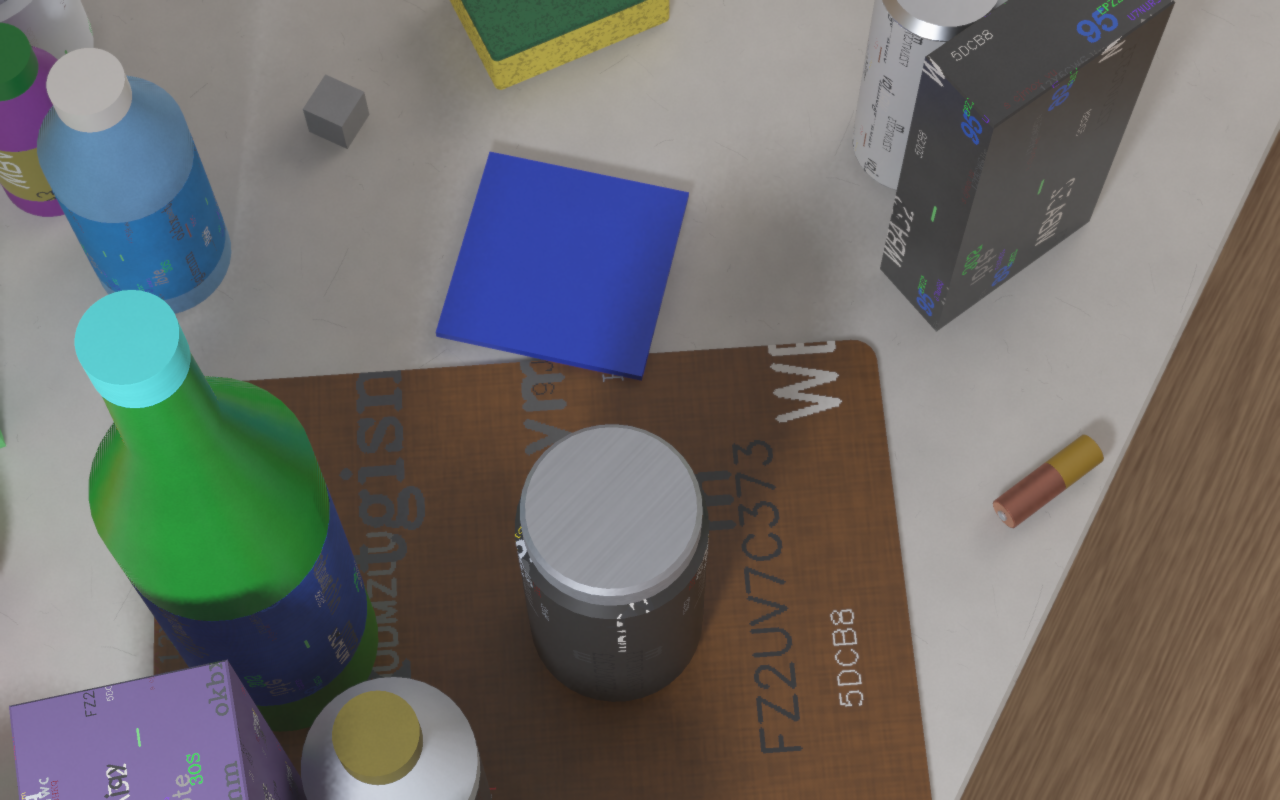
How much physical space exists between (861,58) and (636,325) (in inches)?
6.85

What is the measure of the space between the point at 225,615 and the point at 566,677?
175 mm

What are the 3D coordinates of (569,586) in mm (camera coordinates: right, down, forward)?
(-25, 66, 778)

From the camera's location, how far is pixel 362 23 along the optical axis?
3.385ft

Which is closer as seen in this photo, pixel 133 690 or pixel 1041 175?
pixel 133 690

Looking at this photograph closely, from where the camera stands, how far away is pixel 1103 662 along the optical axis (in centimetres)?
155.6

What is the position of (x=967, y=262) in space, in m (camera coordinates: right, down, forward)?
(0.136, -0.057, 0.916)

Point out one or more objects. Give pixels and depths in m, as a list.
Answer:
- tile [563, 265]: 0.973 m

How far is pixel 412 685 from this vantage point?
800mm

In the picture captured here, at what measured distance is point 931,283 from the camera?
0.940m

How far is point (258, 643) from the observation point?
31.03 inches

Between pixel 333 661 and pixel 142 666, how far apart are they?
0.107m

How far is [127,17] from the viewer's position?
3.391ft

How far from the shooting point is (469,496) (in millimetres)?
936

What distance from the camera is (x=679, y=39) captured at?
1027 millimetres

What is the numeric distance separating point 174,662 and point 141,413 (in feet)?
0.926

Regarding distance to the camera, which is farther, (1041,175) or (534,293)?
(534,293)

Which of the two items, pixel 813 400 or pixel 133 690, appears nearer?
pixel 133 690
